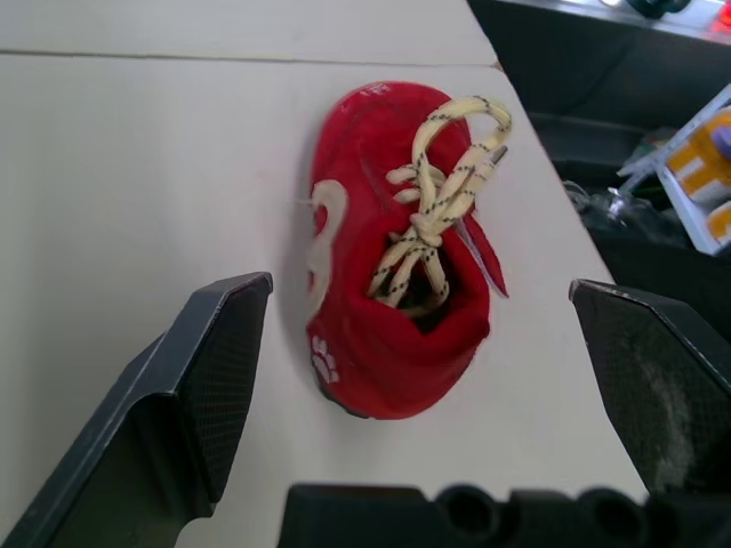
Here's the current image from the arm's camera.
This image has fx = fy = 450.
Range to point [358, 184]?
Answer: I'd estimate 6.1 in.
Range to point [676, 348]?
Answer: I'd estimate 2.7 in.
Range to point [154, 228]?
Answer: I'd estimate 6.7 in.
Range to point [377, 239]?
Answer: I'd estimate 5.3 in.
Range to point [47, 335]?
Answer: I'd estimate 5.7 in.
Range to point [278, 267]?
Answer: I'd estimate 6.9 in.
